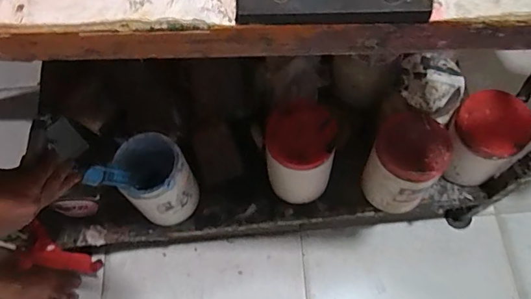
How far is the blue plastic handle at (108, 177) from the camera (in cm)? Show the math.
Edge pixels: (82, 176), (130, 175)
Physical size ≈ 5.9 cm
Size in pixels = √((130 − 82)² + (176 − 175)²) = 48 px
Focal length ≈ 430 px
Depth = focal length × physical size ÷ size in pixels = 430 × 5.9 ÷ 48 = 52.9 cm
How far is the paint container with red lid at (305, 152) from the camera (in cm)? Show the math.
Edge pixels: (300, 99), (300, 204)
Physical size ≈ 15.8 cm
Size in pixels = 204 − 99 = 105 px
Depth = focal length × physical size ÷ size in pixels = 430 × 15.8 ÷ 105 = 64.7 cm
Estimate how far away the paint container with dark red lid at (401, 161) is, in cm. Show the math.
Edge pixels: (428, 115), (380, 210)
Physical size ≈ 15.9 cm
Size in pixels = √((428 − 380)² + (210 − 115)²) = 106 px
Depth = focal length × physical size ÷ size in pixels = 430 × 15.9 ÷ 106 = 64.5 cm
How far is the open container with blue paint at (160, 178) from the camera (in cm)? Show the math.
Edge pixels: (122, 143), (192, 213)
Physical size ≈ 15.4 cm
Size in pixels = √((192 − 122)² + (213 − 143)²) = 99 px
Depth = focal length × physical size ÷ size in pixels = 430 × 15.4 ÷ 99 = 66.9 cm
